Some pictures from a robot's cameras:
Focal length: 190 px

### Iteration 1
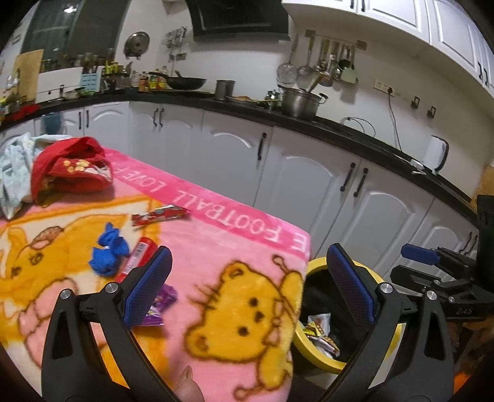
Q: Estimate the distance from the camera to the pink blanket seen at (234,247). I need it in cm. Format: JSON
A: {"estimate_cm": 30.2}

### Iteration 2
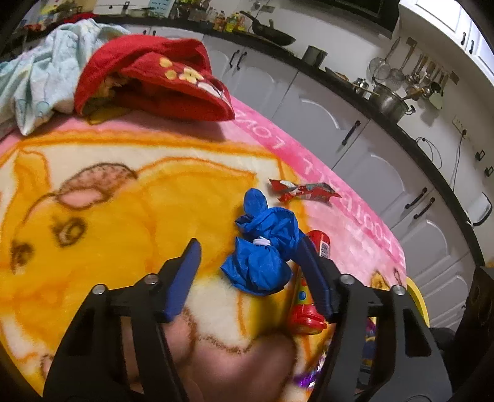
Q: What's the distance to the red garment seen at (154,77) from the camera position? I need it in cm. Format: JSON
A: {"estimate_cm": 16.4}
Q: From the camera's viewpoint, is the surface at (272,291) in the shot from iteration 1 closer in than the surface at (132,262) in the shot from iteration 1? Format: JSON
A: {"estimate": false}
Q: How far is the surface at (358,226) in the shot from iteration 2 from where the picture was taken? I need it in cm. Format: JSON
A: {"estimate_cm": 25.9}
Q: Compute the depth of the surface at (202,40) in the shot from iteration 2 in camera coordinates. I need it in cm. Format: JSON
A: {"estimate_cm": 100.9}
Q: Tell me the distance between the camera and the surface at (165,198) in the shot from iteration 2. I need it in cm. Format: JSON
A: {"estimate_cm": 15.5}
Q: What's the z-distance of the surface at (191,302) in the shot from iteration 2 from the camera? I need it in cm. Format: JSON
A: {"estimate_cm": 10.8}
